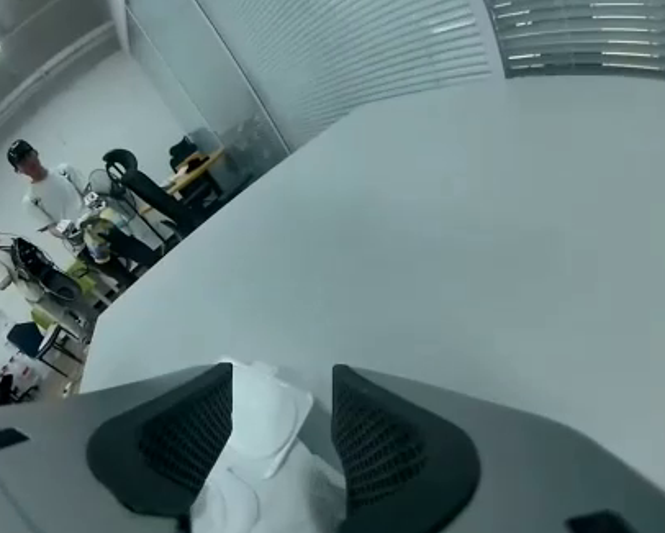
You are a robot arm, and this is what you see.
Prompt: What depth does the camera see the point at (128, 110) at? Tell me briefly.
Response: 205.3 cm.

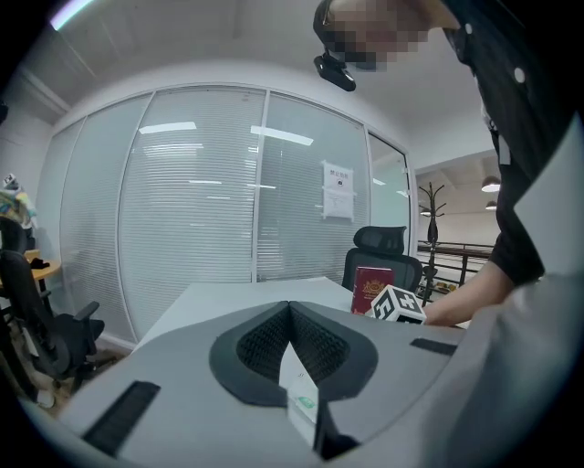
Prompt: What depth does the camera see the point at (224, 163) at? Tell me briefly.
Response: 84.9 cm.

